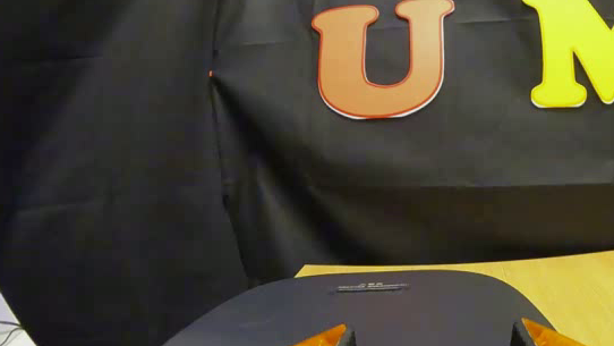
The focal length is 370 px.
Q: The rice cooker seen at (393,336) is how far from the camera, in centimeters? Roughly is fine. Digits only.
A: 17
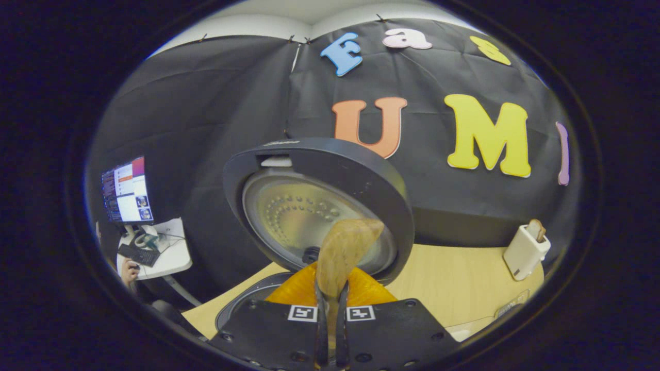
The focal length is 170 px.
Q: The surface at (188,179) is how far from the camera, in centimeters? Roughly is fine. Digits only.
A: 70
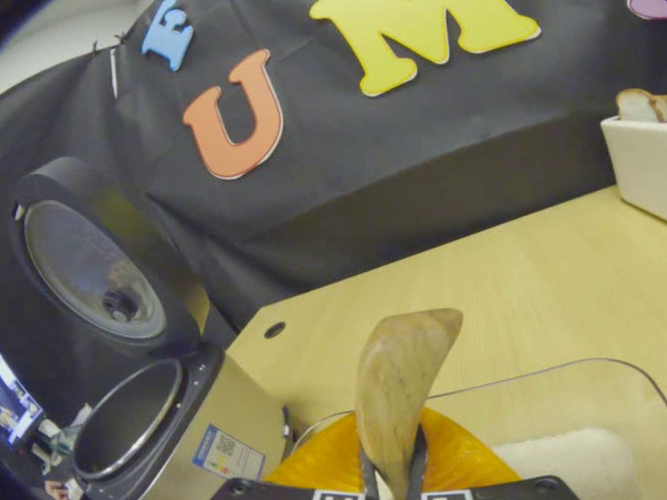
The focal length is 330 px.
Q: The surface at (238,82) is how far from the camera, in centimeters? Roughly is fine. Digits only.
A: 68
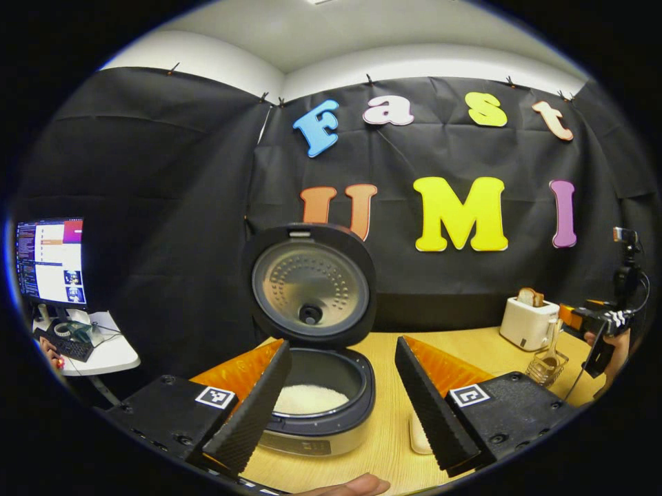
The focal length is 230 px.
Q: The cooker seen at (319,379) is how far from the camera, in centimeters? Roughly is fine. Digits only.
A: 35
